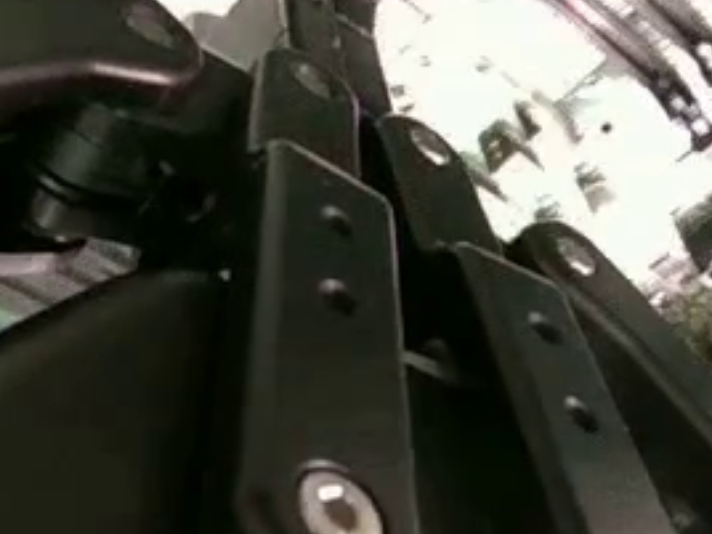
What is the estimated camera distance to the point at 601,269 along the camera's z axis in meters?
0.135

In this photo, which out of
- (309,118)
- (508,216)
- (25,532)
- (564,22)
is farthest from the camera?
(508,216)

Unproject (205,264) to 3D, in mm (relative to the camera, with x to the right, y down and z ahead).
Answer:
(-15, 0, 104)

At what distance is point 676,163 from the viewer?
0.232 metres

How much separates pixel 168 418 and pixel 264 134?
42mm

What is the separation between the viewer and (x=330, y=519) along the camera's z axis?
2.74 inches

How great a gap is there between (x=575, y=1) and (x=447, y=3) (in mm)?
24

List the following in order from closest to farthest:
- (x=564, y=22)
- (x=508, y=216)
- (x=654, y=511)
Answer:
1. (x=654, y=511)
2. (x=564, y=22)
3. (x=508, y=216)

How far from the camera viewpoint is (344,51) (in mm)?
147

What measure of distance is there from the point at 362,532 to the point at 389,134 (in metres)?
0.072

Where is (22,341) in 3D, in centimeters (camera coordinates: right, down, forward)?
(-2.5, 0.6, 7.8)

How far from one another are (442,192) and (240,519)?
0.228ft

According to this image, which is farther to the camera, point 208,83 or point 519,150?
point 519,150

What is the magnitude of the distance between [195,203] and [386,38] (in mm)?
91

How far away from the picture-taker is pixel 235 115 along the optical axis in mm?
121

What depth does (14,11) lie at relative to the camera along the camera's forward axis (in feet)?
0.344

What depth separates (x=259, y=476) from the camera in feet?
0.226

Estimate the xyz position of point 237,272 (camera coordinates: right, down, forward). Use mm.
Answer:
(-11, 0, 93)

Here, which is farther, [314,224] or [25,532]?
[314,224]

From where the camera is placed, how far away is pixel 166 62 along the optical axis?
0.115 m

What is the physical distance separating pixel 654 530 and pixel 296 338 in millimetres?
34

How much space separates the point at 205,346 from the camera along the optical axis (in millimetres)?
88

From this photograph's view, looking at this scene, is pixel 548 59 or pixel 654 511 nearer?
pixel 654 511
